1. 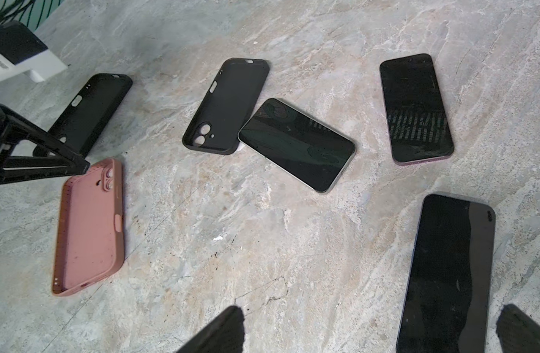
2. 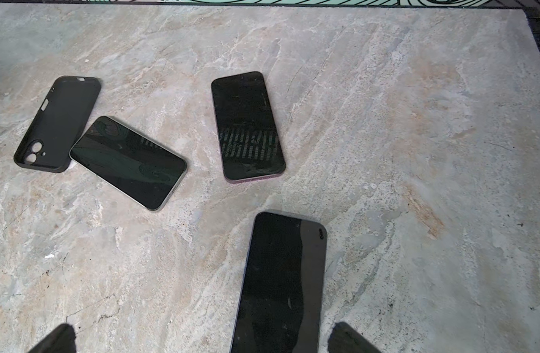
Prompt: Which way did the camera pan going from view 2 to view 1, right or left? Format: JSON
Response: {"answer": "left"}

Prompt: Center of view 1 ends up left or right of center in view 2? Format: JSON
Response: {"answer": "left"}

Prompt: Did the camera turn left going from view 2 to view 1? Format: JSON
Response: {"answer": "yes"}

